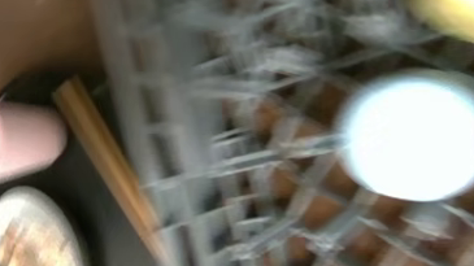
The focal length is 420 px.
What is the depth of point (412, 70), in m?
0.269
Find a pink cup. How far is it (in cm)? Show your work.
Pixel: (9, 134)
Edges: (9, 103), (9, 179)
Size in pixels = 179 − 103 = 76 px
True size ≈ 8.2 cm
Distance = focal length × true size / size in pixels = 420 × 8.2 / 76 = 45.3 cm
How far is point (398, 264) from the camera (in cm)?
29.0
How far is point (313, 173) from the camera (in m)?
0.315
